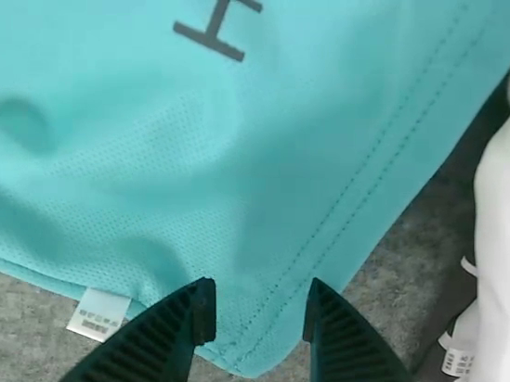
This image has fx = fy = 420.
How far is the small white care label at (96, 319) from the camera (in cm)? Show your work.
True size ~ 1.8 cm
Edges: (89, 337), (107, 292)
Size in the image = sqrt((107 - 89)**2 + (337 - 292)**2) = 48 px
Distance from the camera = focal length * true size / size in the image = 420 * 1.8 / 48 = 15.8 cm
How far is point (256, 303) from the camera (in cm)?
14.2
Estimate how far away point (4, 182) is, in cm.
13.0
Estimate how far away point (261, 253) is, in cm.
13.6
